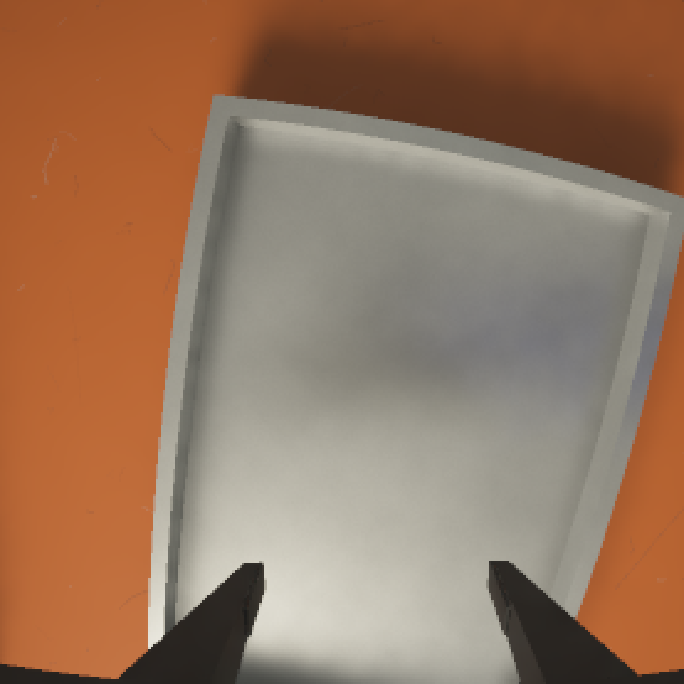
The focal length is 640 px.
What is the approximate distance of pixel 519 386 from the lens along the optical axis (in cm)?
20.6

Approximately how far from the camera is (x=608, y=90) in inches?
7.65

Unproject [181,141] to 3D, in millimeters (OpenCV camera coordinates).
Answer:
(-54, -68, 205)

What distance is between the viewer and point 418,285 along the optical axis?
204 millimetres

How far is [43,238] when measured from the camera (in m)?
0.211

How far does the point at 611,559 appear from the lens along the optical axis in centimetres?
21.5

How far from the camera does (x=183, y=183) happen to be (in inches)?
8.12

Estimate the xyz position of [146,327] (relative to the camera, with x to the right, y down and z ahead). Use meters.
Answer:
(-0.067, -0.006, 0.213)

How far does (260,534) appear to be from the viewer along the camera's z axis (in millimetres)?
217

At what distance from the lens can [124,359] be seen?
0.705 ft
